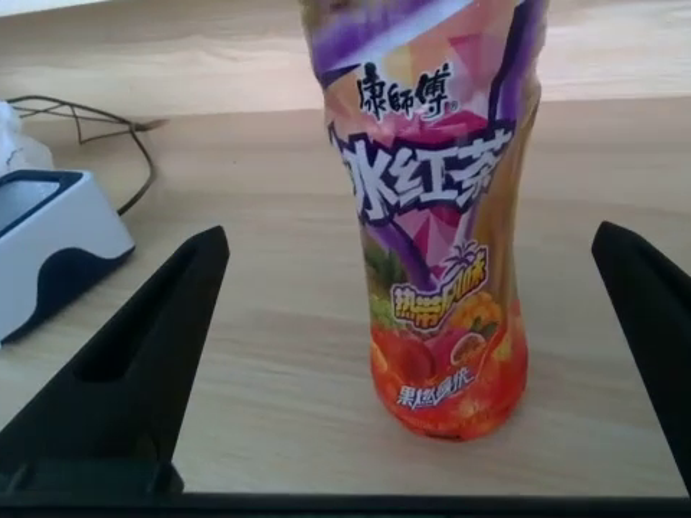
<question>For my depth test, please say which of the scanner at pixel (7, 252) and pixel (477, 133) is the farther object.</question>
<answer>The scanner at pixel (7, 252)</answer>
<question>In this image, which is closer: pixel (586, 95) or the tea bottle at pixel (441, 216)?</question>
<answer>The tea bottle at pixel (441, 216)</answer>
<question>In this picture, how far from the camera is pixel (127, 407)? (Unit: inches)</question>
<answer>2.9 in</answer>
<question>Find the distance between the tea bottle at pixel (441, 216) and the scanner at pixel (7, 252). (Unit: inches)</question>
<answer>10.9 in</answer>
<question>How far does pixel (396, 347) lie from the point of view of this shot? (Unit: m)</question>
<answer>0.164 m</answer>
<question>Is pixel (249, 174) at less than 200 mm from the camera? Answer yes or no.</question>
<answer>No</answer>
